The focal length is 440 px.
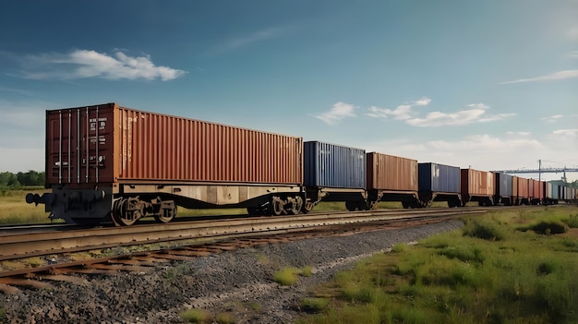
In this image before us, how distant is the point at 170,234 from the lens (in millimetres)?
12789

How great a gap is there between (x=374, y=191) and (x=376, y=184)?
656mm

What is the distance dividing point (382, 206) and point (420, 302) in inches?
1518

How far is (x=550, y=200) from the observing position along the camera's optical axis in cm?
7319

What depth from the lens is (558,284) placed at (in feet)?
26.1

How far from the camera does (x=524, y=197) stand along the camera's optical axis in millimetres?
56312

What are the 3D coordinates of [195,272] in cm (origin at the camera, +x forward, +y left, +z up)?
(843, 180, -213)

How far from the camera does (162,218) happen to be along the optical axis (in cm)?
1502

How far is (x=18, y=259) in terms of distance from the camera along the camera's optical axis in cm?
902

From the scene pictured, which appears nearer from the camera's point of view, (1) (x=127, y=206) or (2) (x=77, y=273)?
(2) (x=77, y=273)

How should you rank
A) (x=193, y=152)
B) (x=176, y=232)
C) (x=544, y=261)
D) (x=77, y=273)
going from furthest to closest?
(x=193, y=152) > (x=176, y=232) > (x=544, y=261) > (x=77, y=273)

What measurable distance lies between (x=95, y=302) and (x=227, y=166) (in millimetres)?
11060

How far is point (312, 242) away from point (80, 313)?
24.4 feet

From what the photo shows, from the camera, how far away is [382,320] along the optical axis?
679cm

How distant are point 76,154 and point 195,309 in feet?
31.8

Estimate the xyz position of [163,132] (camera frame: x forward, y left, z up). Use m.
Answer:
(15.04, 4.29, 1.01)

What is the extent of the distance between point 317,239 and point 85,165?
7819mm

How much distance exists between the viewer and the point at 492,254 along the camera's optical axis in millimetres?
12641

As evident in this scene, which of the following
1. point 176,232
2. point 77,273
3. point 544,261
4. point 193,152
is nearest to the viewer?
point 77,273

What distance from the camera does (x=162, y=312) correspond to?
677 centimetres

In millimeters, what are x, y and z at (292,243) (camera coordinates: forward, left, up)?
(12148, -90, -2250)

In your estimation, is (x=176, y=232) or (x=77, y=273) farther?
(x=176, y=232)

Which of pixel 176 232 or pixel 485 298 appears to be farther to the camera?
pixel 176 232
